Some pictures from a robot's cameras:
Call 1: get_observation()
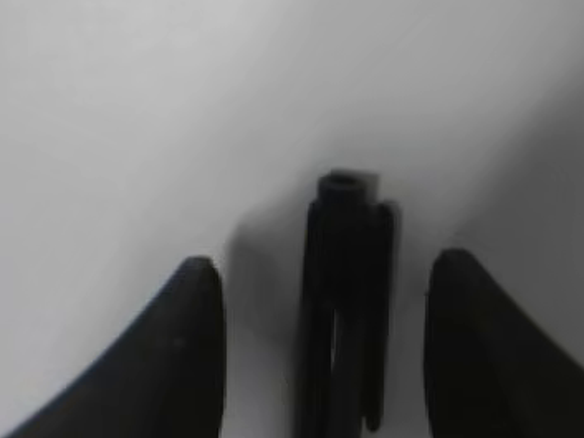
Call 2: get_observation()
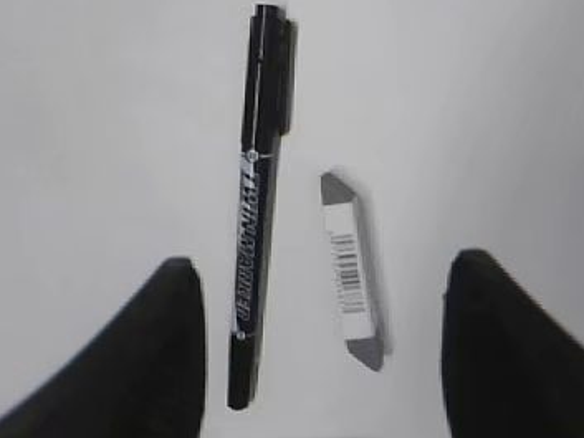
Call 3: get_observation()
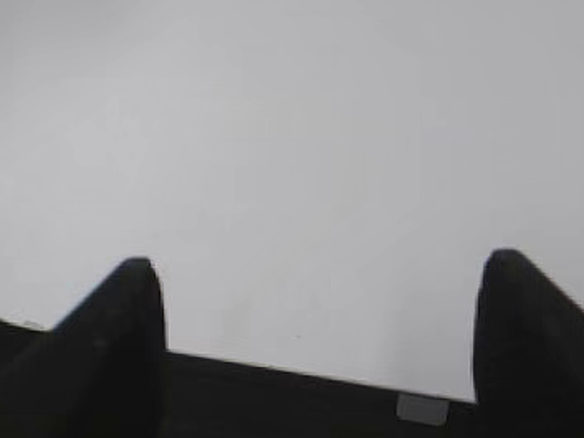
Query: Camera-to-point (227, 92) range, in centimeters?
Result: 33.0
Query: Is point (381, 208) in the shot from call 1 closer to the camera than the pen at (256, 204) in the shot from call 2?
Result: Yes
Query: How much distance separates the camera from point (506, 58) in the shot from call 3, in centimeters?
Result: 33.5
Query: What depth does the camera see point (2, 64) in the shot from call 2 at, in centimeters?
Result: 28.2
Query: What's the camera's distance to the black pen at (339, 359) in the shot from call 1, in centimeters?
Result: 12.2
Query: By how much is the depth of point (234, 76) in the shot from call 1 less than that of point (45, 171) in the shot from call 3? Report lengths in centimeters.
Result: 20.4
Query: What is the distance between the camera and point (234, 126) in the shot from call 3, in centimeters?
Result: 32.7
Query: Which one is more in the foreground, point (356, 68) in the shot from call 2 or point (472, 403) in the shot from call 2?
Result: point (472, 403) in the shot from call 2
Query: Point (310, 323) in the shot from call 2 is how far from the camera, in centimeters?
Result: 28.2
